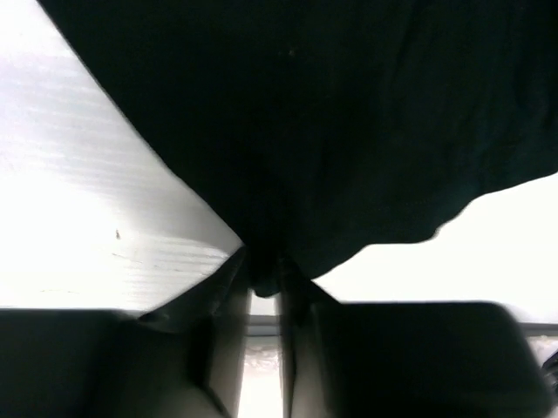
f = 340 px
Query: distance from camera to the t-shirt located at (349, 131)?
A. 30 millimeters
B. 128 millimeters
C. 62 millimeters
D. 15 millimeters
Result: B.
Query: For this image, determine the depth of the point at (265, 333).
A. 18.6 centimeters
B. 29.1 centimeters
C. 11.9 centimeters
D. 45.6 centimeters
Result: A.
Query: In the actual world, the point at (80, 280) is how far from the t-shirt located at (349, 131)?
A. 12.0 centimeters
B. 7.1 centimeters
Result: A.
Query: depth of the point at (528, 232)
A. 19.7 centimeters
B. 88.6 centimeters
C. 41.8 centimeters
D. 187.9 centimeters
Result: A.
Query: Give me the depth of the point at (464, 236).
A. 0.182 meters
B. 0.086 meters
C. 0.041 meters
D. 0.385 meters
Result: A.
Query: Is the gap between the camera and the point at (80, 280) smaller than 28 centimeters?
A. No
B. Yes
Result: B.
